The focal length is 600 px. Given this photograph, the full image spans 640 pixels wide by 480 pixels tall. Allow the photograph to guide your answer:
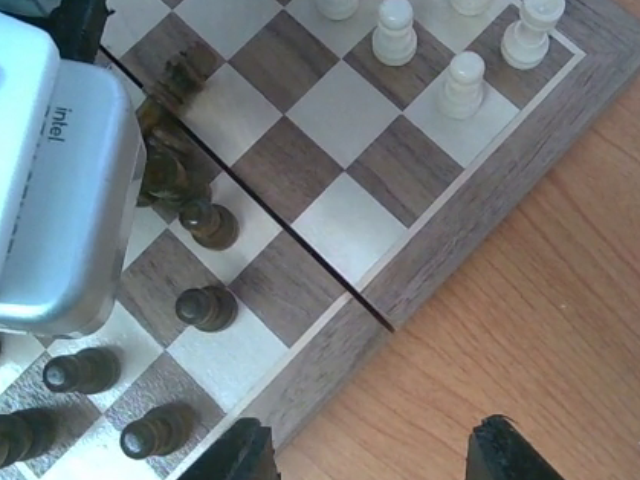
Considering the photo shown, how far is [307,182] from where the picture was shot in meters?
0.214

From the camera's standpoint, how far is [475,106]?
20.4cm

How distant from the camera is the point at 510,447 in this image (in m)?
0.074

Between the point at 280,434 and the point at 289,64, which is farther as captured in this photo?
the point at 289,64

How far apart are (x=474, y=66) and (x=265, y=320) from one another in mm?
109

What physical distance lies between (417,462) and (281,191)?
4.35 inches

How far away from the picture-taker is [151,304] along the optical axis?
0.213 metres

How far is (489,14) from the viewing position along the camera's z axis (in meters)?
0.218

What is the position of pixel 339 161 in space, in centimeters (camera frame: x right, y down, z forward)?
(0.7, -2.8, 21.4)

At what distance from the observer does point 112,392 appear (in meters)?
0.210

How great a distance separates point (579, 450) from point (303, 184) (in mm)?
140

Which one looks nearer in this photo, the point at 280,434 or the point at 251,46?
the point at 280,434

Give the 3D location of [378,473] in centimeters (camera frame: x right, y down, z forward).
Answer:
(2.1, 8.6, 21.9)

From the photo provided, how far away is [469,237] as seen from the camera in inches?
8.04

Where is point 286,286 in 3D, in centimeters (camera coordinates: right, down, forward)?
(-1.1, 1.6, 20.8)

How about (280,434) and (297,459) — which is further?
(297,459)

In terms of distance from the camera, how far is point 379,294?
0.204 metres

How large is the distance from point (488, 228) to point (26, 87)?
0.154 meters

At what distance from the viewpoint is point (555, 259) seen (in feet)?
0.737

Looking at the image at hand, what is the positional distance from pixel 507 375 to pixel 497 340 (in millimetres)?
13

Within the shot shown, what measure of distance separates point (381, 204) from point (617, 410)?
4.58 inches
